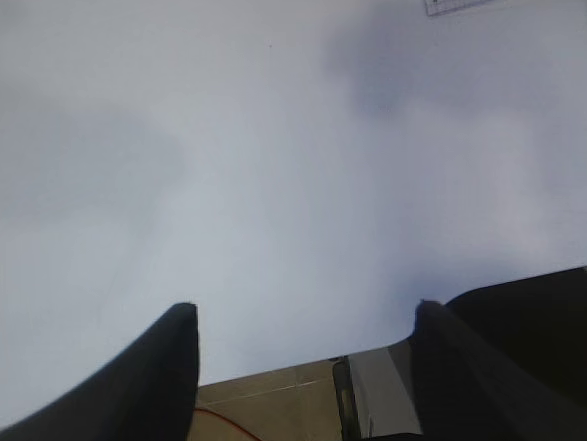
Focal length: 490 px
Q: How far from the camera would you say the point at column 451, row 143 is? (in inches)
A: Around 11.4 inches
Q: From the camera, how far is the point at column 548, row 71? (in inches)
A: Around 11.1 inches
Q: Depth check: is the point at column 64, row 140 in front of the point at column 283, row 415 from the camera's point of view? Return a boolean.
A: True
Q: what depth is the point at column 499, row 234 at
(in inches)
A: Around 11.7 inches
Q: I'm wondering how far the point at column 451, row 143 is from the point at column 283, row 415. (in inches)
A: Around 44.9 inches
Q: In the actual world, the point at column 79, row 194 is how far from the point at column 548, row 71? (in inches)
A: Around 11.2 inches
